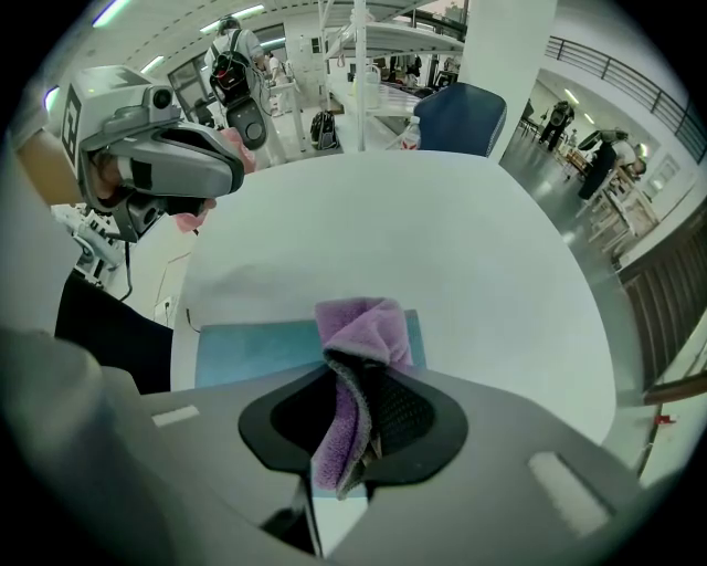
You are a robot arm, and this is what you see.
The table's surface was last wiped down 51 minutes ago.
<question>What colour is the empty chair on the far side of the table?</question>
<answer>Dark blue</answer>
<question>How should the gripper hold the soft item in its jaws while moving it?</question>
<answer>Keep a gentle but firm grip on the fabric and lift it clear so it doesn't drag or snag.</answer>
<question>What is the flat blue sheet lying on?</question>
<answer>The white table</answer>
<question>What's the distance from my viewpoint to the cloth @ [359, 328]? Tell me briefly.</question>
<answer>Around 4.0 in.</answer>
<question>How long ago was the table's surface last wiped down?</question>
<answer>51 minutes ago</answer>
